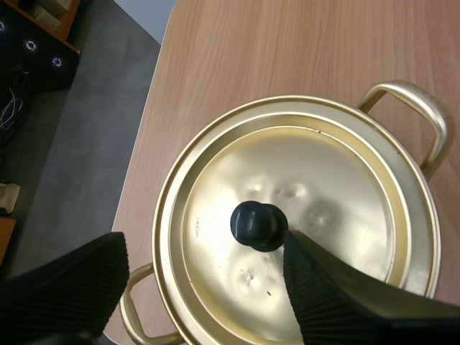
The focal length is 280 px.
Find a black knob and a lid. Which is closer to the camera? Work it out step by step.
Black knob: at (257, 224), depth ≈ 13.8 cm
Lid: at (312, 157), depth ≈ 17.0 cm
Comparison: 13.8 < 17.0
Closer: black knob
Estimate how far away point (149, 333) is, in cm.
26.3
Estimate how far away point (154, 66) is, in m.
1.452
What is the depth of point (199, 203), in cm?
19.5
